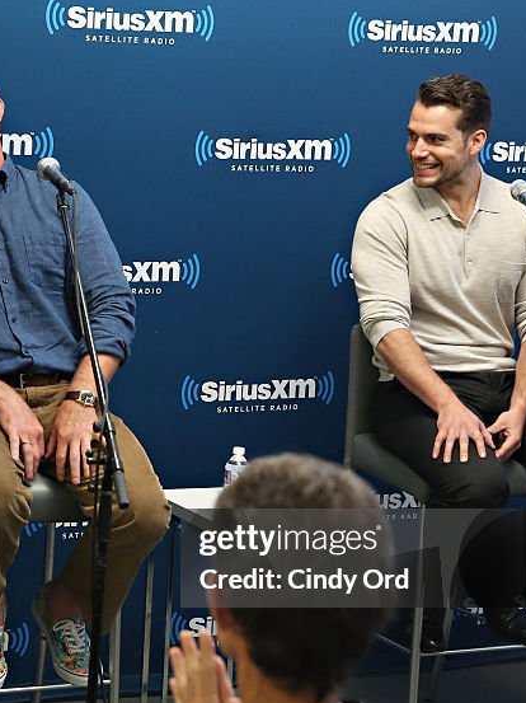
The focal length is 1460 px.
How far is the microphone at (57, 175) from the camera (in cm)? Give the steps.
Edges: (44, 157), (71, 196)
True size across the line of sight ≈ 9.5 cm
Size in the image = √((71 − 44)² + (196 − 157)²) = 47 px
Depth = focal length × true size ÷ size in the image = 1460 × 9.5 ÷ 47 = 295.1 cm
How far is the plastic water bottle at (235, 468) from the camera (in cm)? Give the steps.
Edges: (243, 446), (226, 485)
True size across the line of sight ≈ 11.1 cm
Size in the image = √((243 − 226)² + (485 − 446)²) = 43 px
Depth = focal length × true size ÷ size in the image = 1460 × 11.1 ÷ 43 = 376.9 cm
